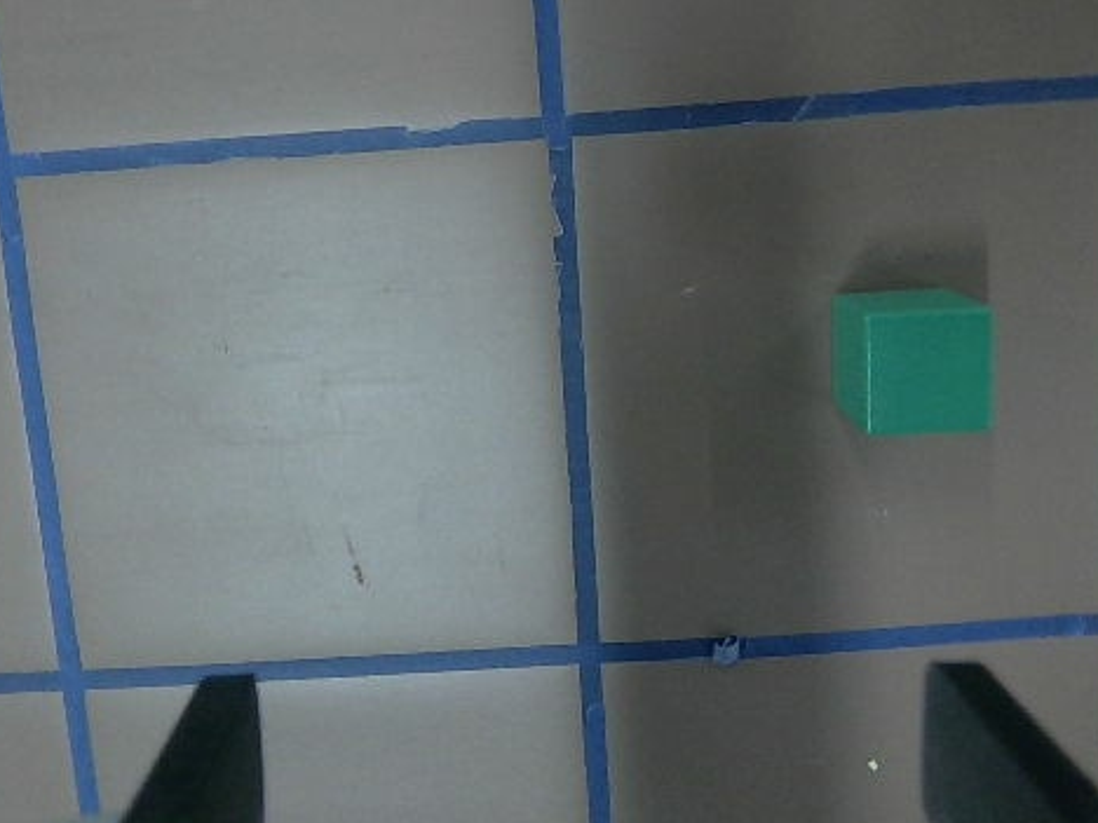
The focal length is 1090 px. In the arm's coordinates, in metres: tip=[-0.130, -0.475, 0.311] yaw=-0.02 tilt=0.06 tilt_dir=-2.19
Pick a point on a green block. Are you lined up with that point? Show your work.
Green block: pixel (911, 350)
Where the gripper would land: (553, 320)
Gap right in the picture ≈ 0.138 m
Gap up in the picture ≈ -0.004 m
Picture right, in the arm's axes = (cos(yaw), sin(yaw)) = (cos(-0.02), sin(-0.02)) = (1.000, -0.020)
Picture up, in the arm's axes = (-sin(yaw), cos(yaw)) = (0.020, 1.000)
Move = gap right × picture right + gap up × picture up = 0.138 × (1.000, -0.020) + (-0.004) × (0.020, 1.000) = (0.138, -0.007) m
New position = tip + move = (-0.130, -0.475) + (0.138, -0.007) = (0.008, -0.482) m
Length of the move = √(0.138² + (-0.007)²) = 0.138 m
Lined up (within 0.02 m)? 0.138 ≥ 0.02, so no
